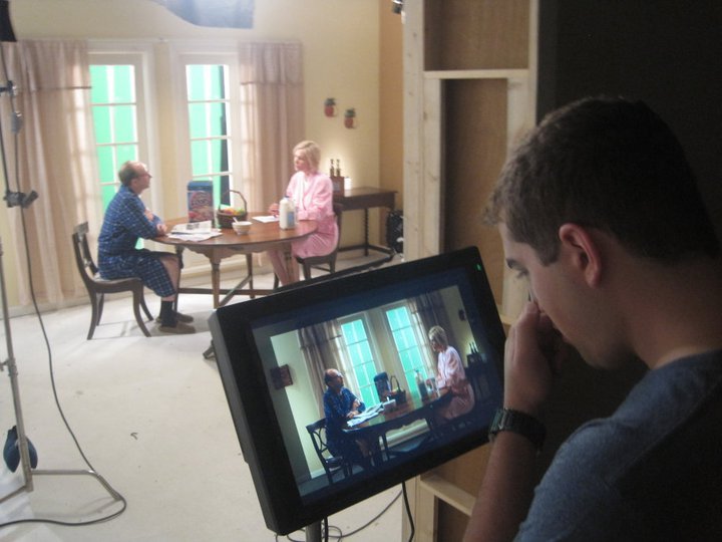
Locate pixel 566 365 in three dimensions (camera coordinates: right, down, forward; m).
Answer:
(0.46, 0.21, 1.68)

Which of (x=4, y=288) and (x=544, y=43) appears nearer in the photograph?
(x=544, y=43)

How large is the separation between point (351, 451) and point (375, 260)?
6.37 metres

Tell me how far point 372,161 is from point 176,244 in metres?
3.11

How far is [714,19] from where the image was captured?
1698 mm

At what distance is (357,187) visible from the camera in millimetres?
7625

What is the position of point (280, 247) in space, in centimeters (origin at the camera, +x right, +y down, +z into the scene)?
(-59, -17, 555)

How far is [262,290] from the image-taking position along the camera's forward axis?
220 inches

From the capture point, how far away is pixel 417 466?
1293 millimetres

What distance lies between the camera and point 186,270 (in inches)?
259

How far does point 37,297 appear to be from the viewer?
5.82 m

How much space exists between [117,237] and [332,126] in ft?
9.06

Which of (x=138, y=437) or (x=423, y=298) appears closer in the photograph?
(x=423, y=298)

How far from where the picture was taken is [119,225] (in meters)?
5.19

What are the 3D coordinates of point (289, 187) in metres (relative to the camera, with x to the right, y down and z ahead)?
(-0.58, -0.67, 6.07)

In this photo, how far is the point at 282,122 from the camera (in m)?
6.79

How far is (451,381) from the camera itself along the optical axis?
136 centimetres

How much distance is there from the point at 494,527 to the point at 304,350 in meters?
0.39

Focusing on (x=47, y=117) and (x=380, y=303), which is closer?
(x=380, y=303)

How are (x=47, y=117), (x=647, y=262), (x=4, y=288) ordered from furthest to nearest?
(x=47, y=117)
(x=4, y=288)
(x=647, y=262)

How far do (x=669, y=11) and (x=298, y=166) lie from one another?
4.42 meters

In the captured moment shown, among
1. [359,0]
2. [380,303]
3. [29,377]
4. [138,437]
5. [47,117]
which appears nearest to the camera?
[380,303]

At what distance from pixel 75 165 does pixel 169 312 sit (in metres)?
1.41
